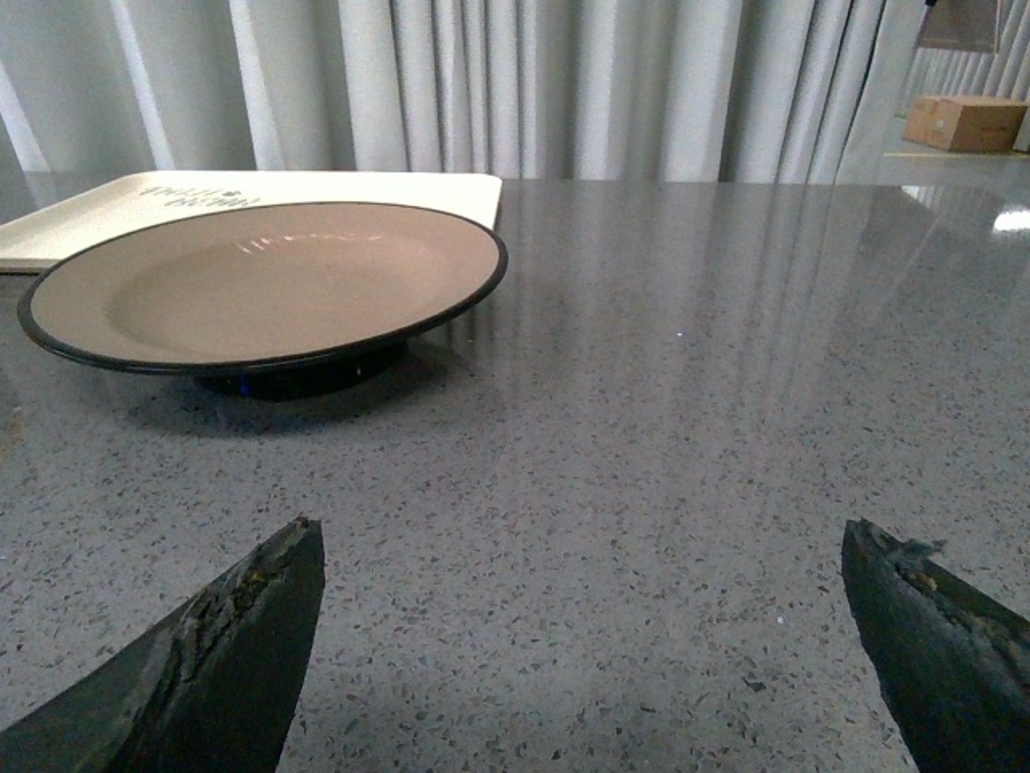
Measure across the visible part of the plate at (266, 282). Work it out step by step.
True size ≈ 21.0 cm
Edge pixels: (20, 301), (478, 301)
Size in pixels = 478 − 20 = 458 px
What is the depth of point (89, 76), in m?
0.718
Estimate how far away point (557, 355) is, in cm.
35.1
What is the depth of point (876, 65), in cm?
64.5
